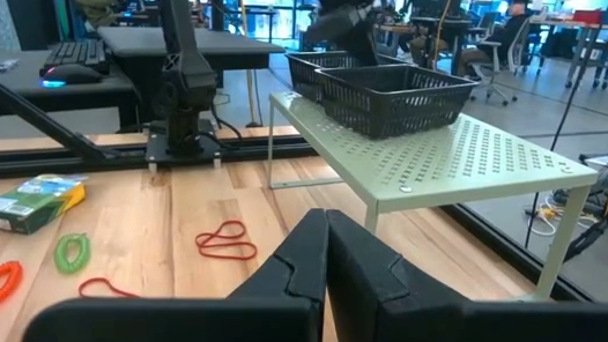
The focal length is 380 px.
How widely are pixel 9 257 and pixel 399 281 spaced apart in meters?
0.493

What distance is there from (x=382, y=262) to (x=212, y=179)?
1.860 feet

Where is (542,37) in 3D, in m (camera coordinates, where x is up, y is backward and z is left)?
(1.735, -4.840, -3.102)

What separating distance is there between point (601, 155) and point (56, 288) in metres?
3.809

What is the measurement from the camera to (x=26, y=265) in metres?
0.399

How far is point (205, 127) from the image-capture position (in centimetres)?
72.6

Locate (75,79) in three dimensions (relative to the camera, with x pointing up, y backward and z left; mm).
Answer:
(218, -862, 542)

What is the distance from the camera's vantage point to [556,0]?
415.6 centimetres

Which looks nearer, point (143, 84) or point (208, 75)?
point (208, 75)

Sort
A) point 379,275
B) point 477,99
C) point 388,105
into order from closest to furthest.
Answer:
point 379,275 → point 388,105 → point 477,99

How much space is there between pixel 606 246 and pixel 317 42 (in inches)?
92.16

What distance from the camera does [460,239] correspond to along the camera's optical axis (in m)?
0.503

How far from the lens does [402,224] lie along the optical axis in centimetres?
52.9

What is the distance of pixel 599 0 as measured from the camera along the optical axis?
13.154ft

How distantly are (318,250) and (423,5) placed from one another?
4857 millimetres

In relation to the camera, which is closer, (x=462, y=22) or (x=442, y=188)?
(x=442, y=188)

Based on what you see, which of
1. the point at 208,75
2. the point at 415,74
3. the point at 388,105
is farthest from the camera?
the point at 208,75

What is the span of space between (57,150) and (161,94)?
0.209 meters

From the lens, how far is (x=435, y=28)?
167.81 inches

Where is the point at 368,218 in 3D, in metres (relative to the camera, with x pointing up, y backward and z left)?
(-0.037, -0.288, -0.049)

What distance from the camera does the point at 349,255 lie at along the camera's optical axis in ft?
0.247

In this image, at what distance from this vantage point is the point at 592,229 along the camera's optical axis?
1.966m

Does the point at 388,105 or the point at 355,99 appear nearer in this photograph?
the point at 388,105
